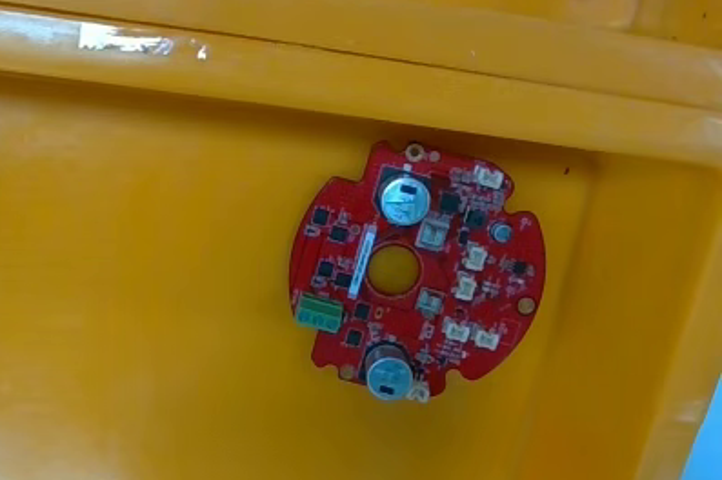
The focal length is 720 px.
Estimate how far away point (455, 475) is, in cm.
29.7
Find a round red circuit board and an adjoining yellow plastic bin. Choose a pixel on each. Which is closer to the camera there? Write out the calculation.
Round red circuit board: at (481, 280), depth: about 26.0 cm
Adjoining yellow plastic bin: at (102, 53), depth: about 17.6 cm
Depths: 17.6 < 26.0
Closer: adjoining yellow plastic bin
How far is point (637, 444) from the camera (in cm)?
22.9
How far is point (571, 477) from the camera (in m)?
0.26
